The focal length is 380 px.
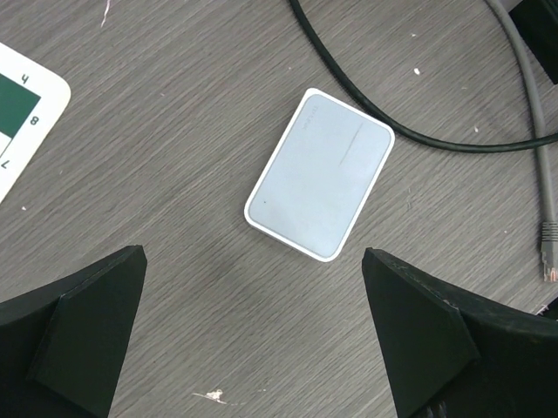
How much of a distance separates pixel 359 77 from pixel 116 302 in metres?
0.240

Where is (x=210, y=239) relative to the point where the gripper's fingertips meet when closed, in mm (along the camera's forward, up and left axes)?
(115, -3, 38)

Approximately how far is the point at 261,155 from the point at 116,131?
108 millimetres

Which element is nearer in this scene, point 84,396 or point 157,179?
point 84,396

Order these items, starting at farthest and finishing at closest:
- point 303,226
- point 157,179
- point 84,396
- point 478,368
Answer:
point 157,179
point 303,226
point 84,396
point 478,368

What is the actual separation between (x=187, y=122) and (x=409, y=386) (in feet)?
0.742

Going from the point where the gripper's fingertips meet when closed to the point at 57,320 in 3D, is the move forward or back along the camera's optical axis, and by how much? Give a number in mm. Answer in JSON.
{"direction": "back", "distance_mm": 66}

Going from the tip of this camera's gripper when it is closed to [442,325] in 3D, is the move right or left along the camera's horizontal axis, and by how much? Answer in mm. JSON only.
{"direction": "right", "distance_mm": 49}

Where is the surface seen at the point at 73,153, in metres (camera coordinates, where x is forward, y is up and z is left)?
(0.264, 0.040, 0.149)

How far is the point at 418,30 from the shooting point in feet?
0.962

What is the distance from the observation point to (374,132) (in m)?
0.258

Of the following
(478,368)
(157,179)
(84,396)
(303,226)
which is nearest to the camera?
(478,368)

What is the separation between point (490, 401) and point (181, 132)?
246 mm

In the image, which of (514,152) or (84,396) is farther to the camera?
(514,152)

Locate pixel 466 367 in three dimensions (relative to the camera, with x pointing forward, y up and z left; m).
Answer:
(0.079, -0.033, -0.038)

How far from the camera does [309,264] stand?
267mm

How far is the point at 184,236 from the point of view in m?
0.263

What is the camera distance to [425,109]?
286 mm

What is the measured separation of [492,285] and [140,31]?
1.044ft

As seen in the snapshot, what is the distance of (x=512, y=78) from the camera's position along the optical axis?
0.294 m

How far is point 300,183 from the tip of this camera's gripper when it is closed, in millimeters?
109

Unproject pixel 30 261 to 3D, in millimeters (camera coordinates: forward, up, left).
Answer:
(254, -37, 174)

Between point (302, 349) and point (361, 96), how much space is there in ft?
0.610

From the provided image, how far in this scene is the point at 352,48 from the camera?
0.945 ft

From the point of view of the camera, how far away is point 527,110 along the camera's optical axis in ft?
0.958

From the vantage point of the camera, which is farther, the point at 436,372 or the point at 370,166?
the point at 370,166

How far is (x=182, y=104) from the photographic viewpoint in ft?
0.899
